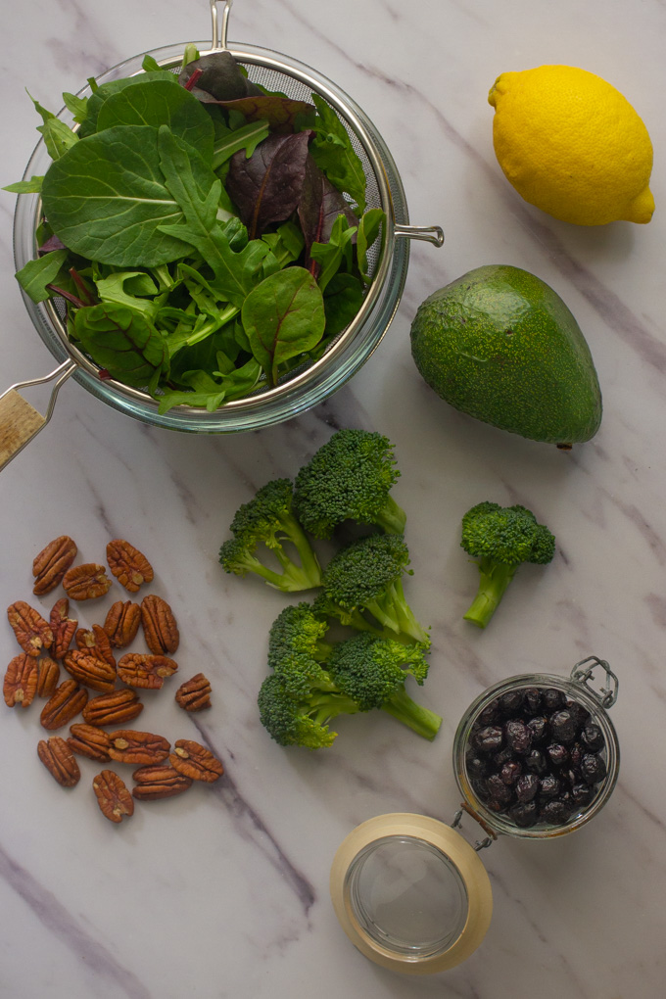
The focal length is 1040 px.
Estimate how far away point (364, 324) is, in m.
0.479
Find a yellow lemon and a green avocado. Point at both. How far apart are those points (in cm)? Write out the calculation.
Yellow lemon: pixel (572, 146), depth ≈ 47.6 cm
Green avocado: pixel (509, 356), depth ≈ 46.9 cm
Difference in the image plane ≈ 10.1 cm
Depth difference = 47.6 − 46.9 = 0.7 cm
Straight-line distance = √(difference in the image plane² + depth difference²) = √(10.1² + 0.7²) = 10.1 cm
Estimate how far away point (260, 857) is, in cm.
53.0
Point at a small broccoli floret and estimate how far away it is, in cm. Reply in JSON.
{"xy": [501, 550], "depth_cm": 50.4}
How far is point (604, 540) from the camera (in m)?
0.528
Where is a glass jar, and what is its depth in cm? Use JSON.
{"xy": [436, 863], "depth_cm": 50.9}
